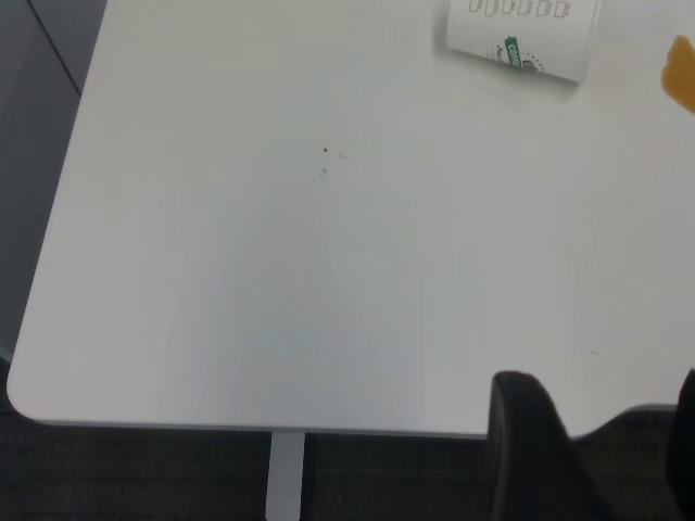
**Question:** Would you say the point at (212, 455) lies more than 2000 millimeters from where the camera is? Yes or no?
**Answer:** No.

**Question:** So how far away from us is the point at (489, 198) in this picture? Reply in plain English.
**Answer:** The distance between the lens and the point at (489, 198) is 56.3 centimeters.

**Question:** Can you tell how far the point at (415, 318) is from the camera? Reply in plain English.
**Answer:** Relative to the camera, the point at (415, 318) sits at a depth of 51.7 centimeters.

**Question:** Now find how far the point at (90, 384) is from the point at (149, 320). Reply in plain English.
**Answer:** The point at (149, 320) and the point at (90, 384) sit about 6.2 centimeters from each other.

